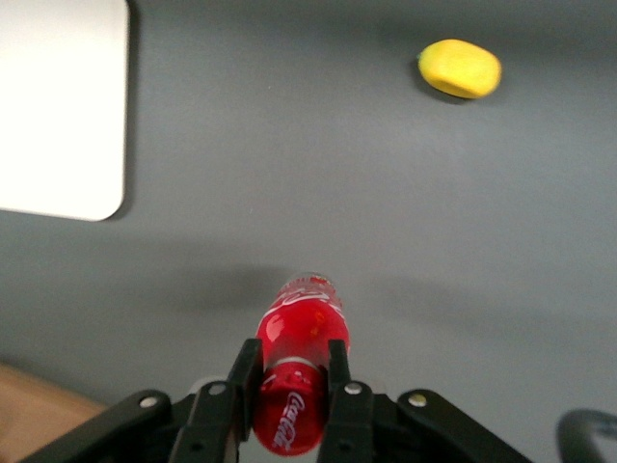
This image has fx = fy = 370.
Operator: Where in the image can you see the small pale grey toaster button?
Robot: I don't see any small pale grey toaster button in this image.
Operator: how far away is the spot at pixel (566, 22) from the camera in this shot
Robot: Approximately 0.403 m.
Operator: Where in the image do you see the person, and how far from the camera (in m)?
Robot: I can't tell, because I don't see any person.
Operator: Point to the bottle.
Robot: (297, 371)
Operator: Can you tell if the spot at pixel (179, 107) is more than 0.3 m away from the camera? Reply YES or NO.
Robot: YES
